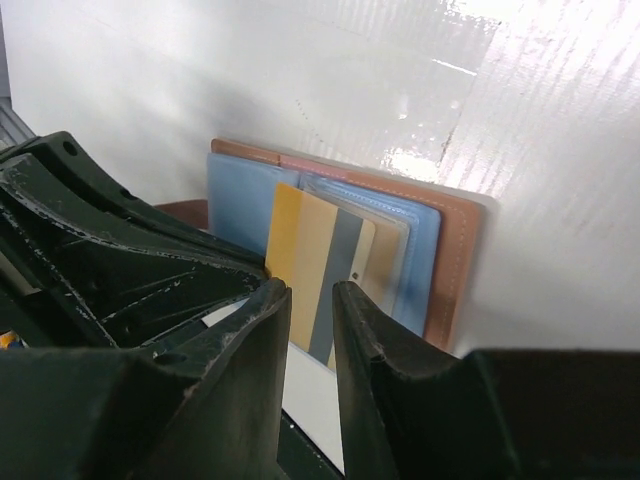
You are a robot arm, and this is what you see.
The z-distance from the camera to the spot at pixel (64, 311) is 18 cm.
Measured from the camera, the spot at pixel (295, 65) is 19 cm away.
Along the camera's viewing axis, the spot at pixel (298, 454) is 25 cm out.
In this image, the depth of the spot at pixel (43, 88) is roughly 42 cm.
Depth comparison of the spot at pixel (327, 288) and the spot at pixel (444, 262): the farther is the spot at pixel (327, 288).
